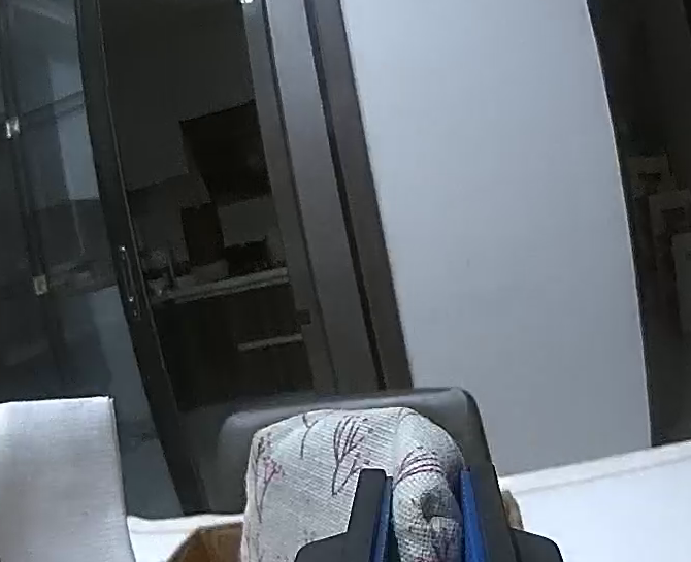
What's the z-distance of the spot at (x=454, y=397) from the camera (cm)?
Around 77.3 cm.
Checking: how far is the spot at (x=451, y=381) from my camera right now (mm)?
Around 1549 mm.
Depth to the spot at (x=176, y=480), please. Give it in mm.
Around 1847 mm.
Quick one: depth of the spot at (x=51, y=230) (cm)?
Around 181.4 cm.
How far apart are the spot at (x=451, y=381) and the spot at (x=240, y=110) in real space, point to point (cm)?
Around 258.9 cm.
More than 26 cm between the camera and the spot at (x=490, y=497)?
No.
